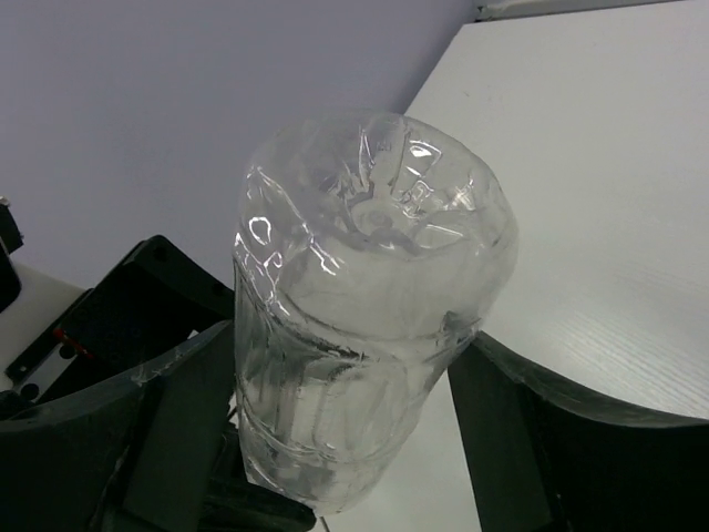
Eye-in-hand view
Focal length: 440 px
Please report the distance between the lens and pixel (64, 497). (in millimeters) Answer in a sentence.
I'd say 63 mm.
does pixel (40, 316) sit closer to the lens than pixel (28, 83) does
Yes.
Please tell me whether pixel (85, 335) or the bottle at (370, 276) is farther from the camera. Tell me briefly.
Looks like pixel (85, 335).
If I drew a straight line from pixel (85, 335) to pixel (164, 358), how long would it be? (in millimeters) Tell me briefly.
~107 mm
Can you estimate how far pixel (239, 61) is from the bottle at (370, 276)? (in millimeters) Answer in a sentence.
It comes to 645 mm.
Along the viewing direction, how far away is pixel (164, 358)? (in millimeters) Tell me briefly.
Depth: 107 mm.
Measure pixel (40, 316) to pixel (64, 497), straight line. (in millimeters) Tell me briefly.
Roughly 163 mm.
